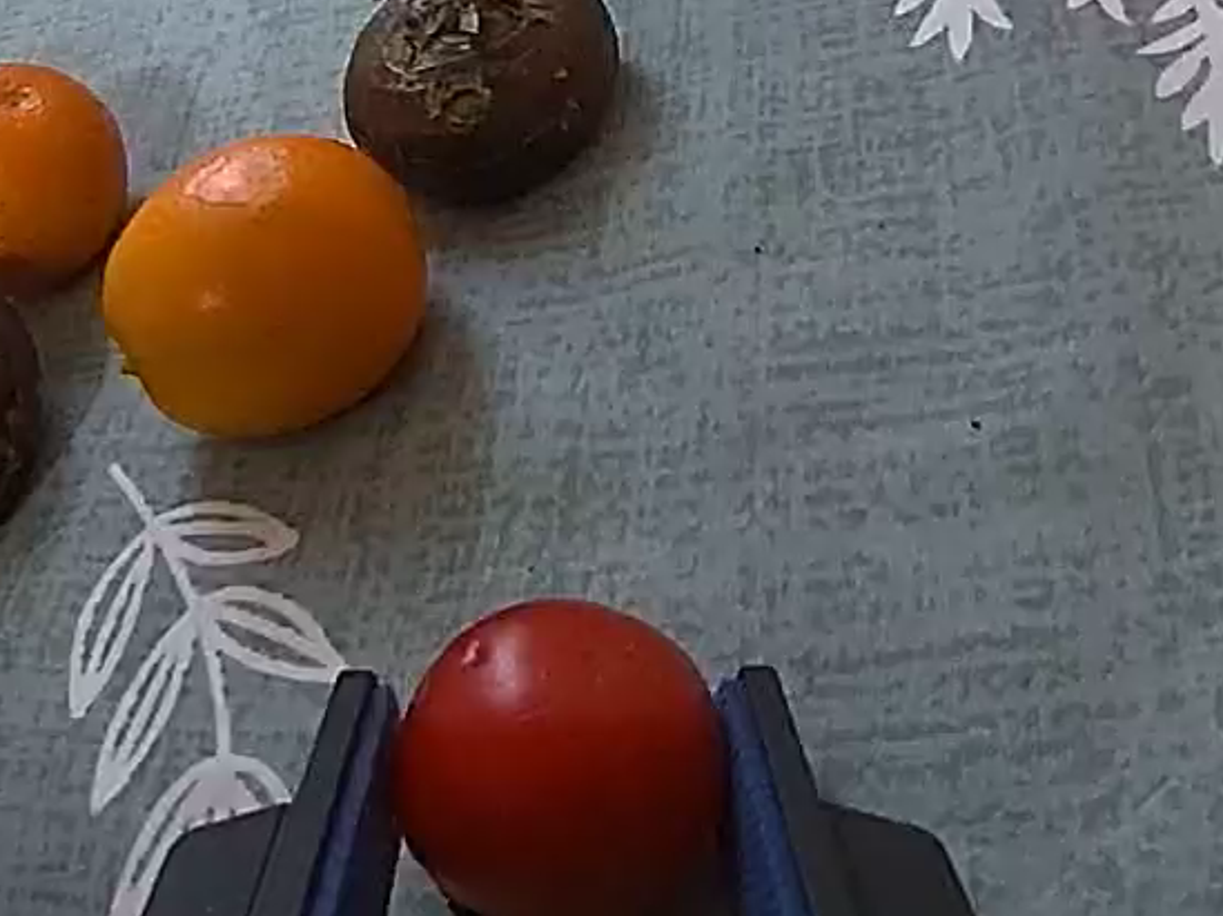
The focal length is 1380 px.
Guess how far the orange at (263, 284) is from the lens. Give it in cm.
16.2 cm
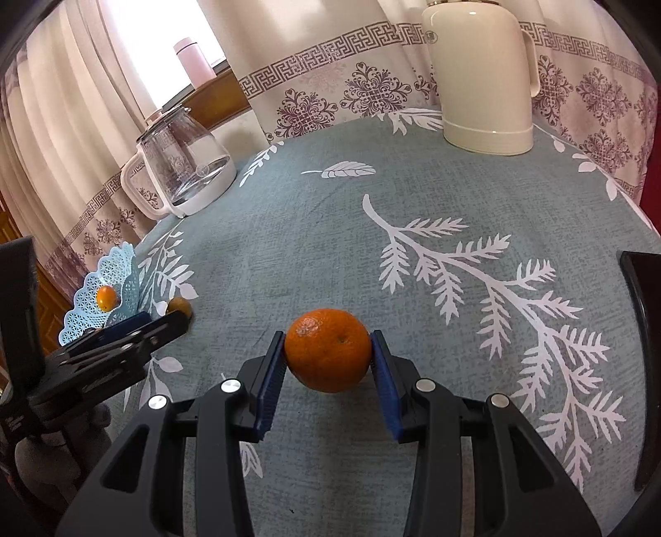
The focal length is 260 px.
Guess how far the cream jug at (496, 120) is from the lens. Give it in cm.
19.1 cm
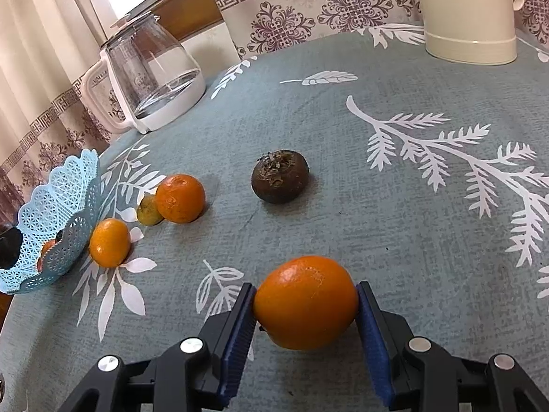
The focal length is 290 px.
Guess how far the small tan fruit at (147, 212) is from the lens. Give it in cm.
22.1 cm
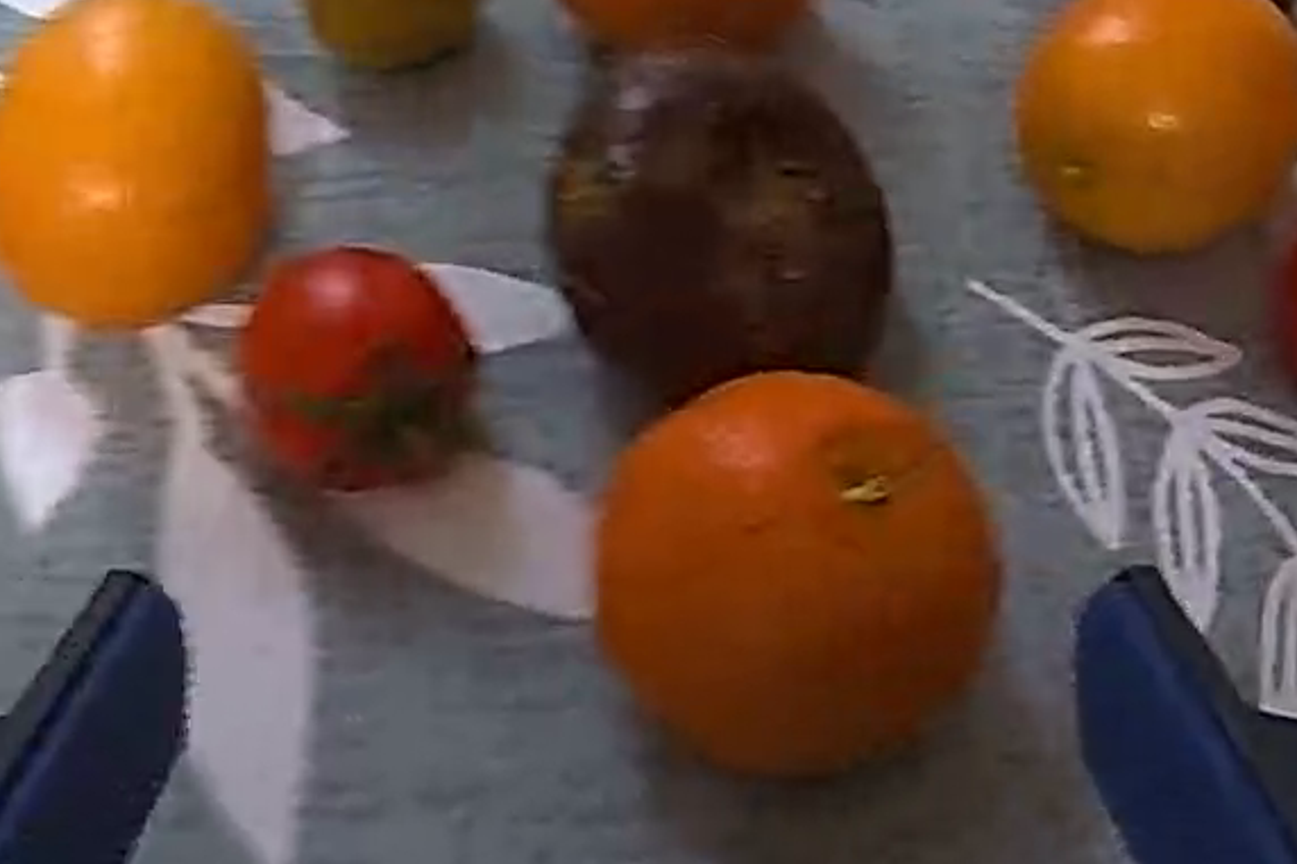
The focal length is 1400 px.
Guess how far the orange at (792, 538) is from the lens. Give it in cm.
12.0 cm
